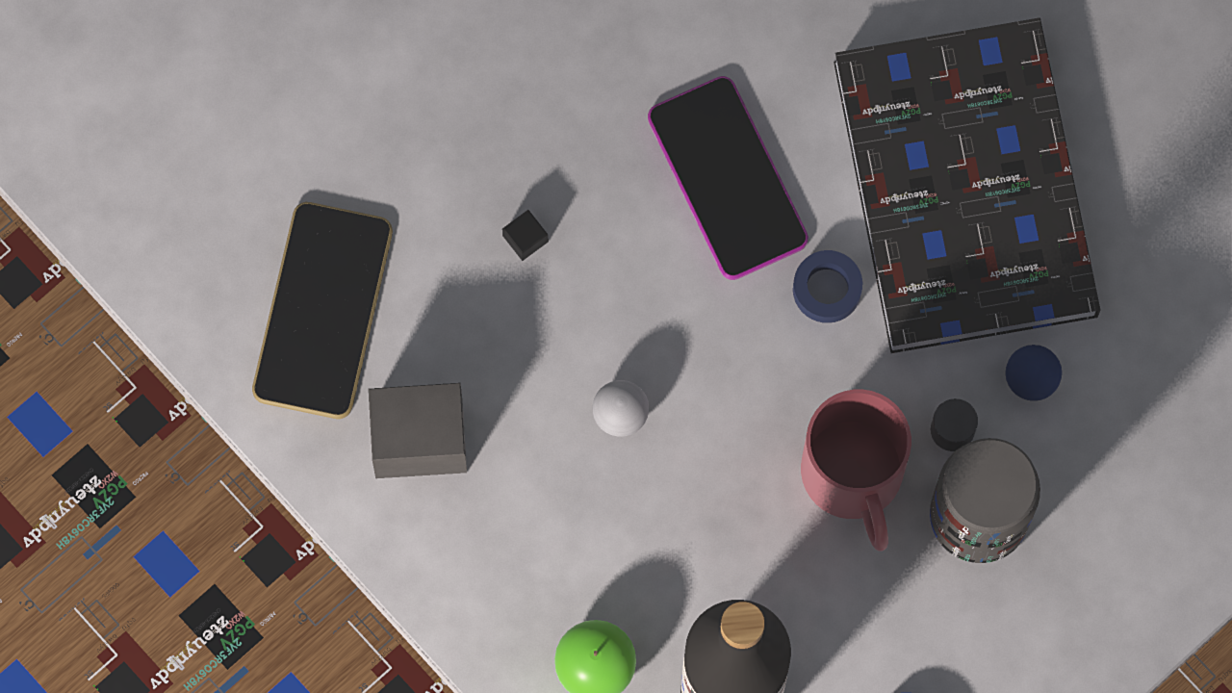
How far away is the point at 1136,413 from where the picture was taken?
3943 millimetres

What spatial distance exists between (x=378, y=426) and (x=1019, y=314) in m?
0.495

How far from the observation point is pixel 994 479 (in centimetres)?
381.1

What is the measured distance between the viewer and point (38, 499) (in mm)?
4617

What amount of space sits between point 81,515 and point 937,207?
3.316 ft

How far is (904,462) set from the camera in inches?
150.80

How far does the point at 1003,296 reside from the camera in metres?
3.937

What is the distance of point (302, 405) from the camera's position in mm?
3932

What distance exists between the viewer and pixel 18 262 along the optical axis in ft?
15.310

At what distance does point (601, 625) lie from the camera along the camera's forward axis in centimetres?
385.7

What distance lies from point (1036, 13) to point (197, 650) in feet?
3.418

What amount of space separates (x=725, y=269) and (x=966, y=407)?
0.704ft

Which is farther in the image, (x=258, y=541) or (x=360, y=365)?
(x=258, y=541)

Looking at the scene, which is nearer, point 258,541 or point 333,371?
point 333,371

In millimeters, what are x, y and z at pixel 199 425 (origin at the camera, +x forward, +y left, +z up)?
(4633, 372, -71)

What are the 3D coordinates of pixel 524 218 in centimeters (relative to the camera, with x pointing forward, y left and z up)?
(395.0, 7.0, 9.8)

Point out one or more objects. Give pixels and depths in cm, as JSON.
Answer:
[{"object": "book", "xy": [965, 185], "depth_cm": 395.7}]
